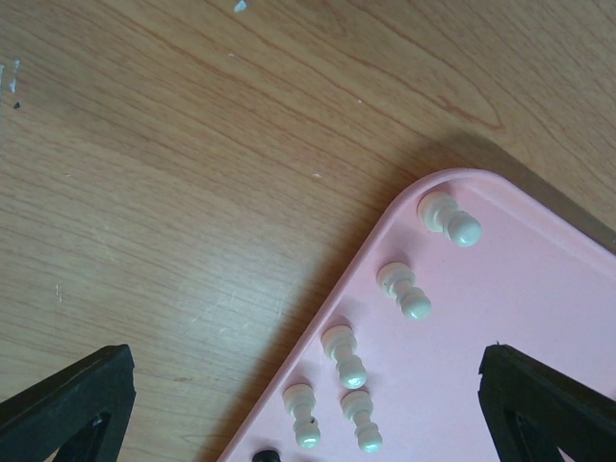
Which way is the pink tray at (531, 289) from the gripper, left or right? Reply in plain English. It's right for the pink tray.
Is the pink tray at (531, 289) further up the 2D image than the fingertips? Yes.
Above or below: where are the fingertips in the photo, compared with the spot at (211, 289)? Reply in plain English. The fingertips appear below the spot at (211, 289) in the photo.
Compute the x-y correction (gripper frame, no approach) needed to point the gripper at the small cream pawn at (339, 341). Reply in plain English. It's 1.4 cm right and 4.3 cm down.
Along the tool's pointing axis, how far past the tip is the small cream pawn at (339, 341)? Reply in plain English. 6.0 cm in the pointing direction.
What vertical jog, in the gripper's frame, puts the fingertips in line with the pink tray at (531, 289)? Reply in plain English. Go 3.3 cm down.
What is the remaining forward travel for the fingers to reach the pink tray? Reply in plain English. About 8.7 cm along the axis.
